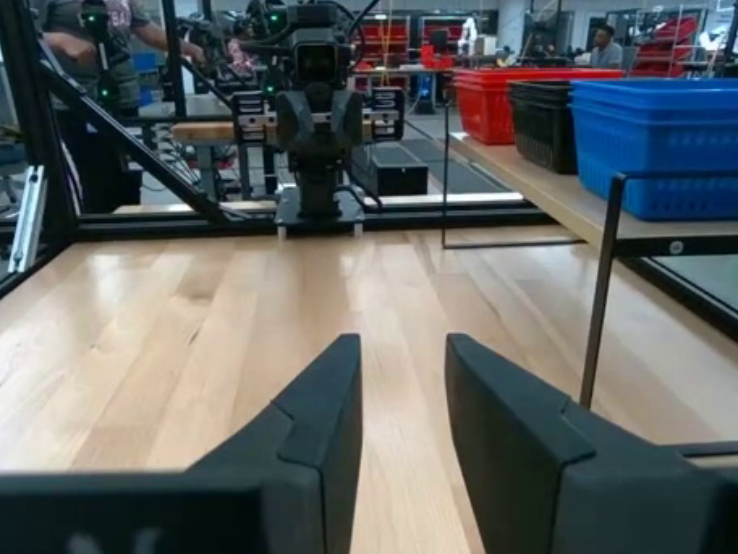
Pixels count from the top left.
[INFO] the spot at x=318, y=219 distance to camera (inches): 28.9
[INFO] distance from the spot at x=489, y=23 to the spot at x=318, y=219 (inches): 164.9
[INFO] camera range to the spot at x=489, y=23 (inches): 168.0
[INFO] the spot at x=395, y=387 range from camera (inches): 16.3
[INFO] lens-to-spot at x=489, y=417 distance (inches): 3.2
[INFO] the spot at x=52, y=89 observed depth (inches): 26.3
